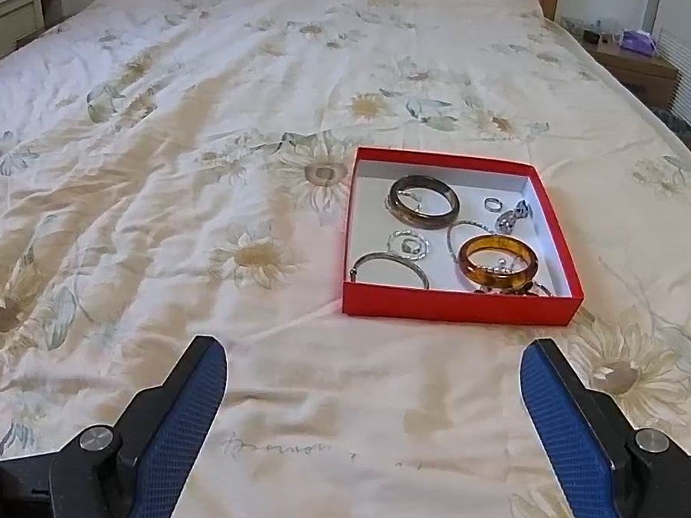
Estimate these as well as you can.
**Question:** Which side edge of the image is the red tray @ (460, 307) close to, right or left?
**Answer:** Right.

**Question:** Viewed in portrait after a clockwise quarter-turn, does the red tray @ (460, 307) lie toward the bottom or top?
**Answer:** Bottom.

